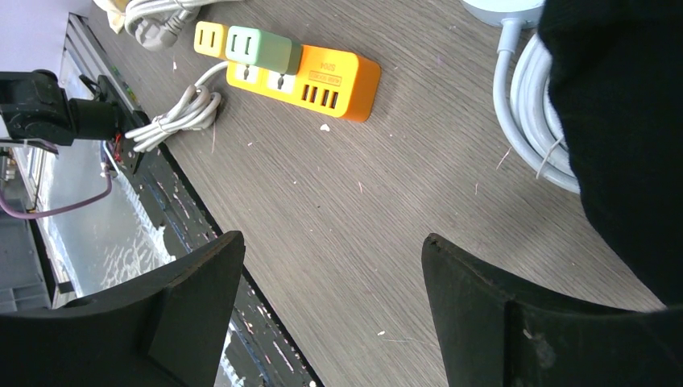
* **the green plug at pixel 259,48 axial distance ahead of gripper:** 16.2 centimetres
* **fingertips → the yellow plug at pixel 209,31:** 23.0 centimetres
* **fingertip-to-green plug at pixel 259,48 lateral offset:** 5.3 centimetres to the left
